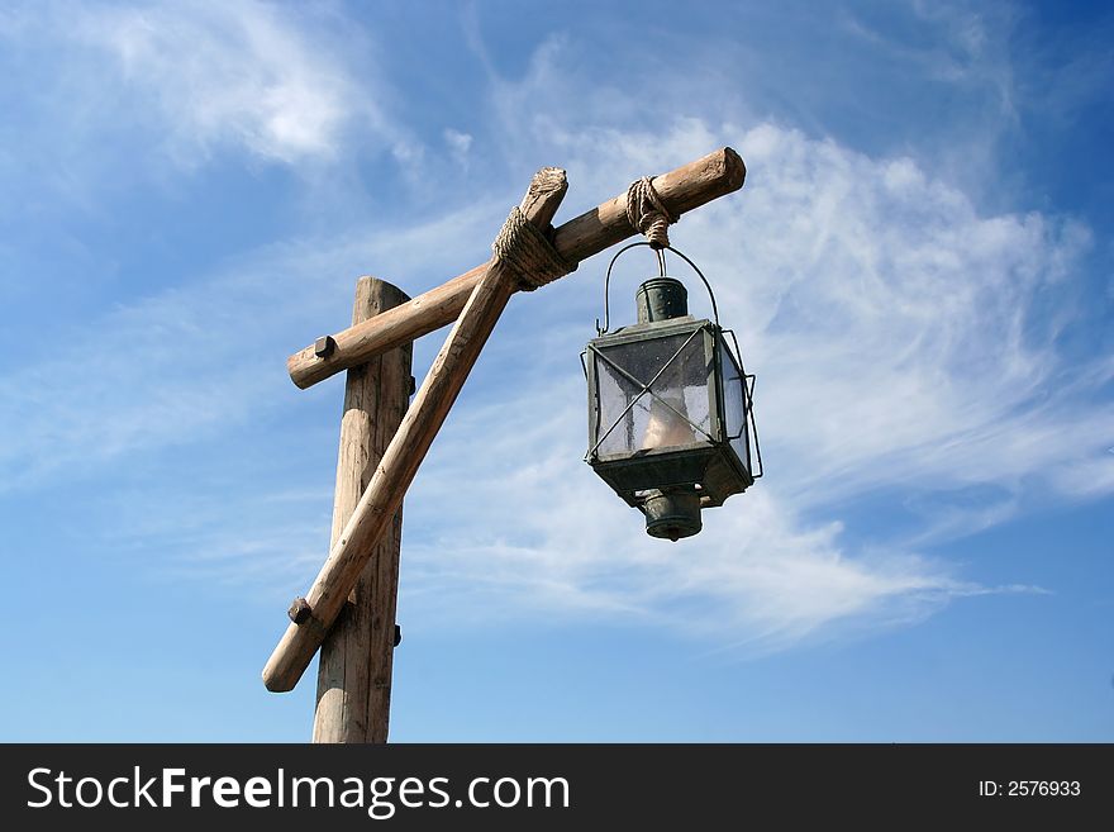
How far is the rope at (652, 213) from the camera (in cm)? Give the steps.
Opposite edges: (636, 180), (663, 249)
True span ≈ 25.5 cm
Span in pixels = sqrt((663 - 636)^2 + (249 - 180)^2) = 74 px
Focal length ≈ 1080 px
Depth = focal length * true span / span in pixels = 1080 * 25.5 / 74 = 372.2 cm
